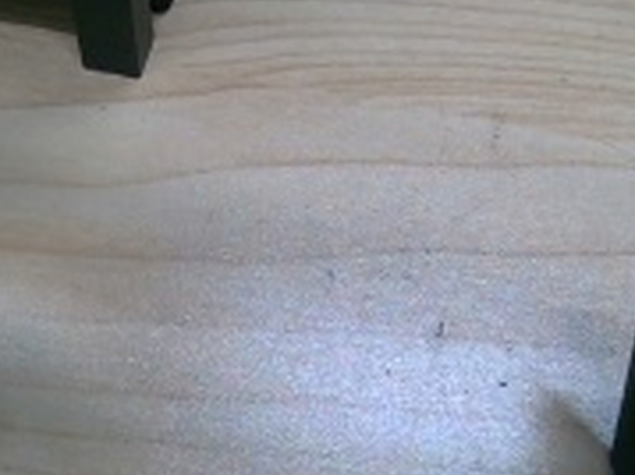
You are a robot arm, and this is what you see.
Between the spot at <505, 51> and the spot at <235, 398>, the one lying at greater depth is the spot at <505, 51>.
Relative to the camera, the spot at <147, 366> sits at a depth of 8.7 centimeters.
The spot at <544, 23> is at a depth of 11.9 centimeters.
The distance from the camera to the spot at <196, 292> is 9.2 centimeters.
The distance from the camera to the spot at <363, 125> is 10.7 centimeters.
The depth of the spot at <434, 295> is 9.5 centimeters.
